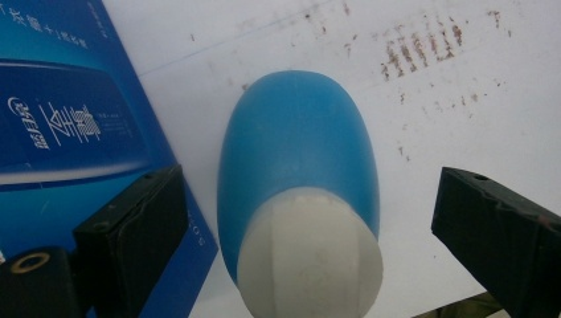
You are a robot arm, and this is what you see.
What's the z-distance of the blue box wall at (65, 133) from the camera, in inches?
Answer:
5.1 inches, roughly.
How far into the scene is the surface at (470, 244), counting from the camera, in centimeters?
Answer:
That's 8.0 centimeters.
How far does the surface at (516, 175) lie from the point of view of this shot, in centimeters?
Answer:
Around 26.0 centimeters.
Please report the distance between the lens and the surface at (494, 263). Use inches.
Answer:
The depth is 2.8 inches.
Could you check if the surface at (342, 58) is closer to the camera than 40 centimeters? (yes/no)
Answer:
Yes
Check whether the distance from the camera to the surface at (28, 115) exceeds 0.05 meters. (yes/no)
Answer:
Yes
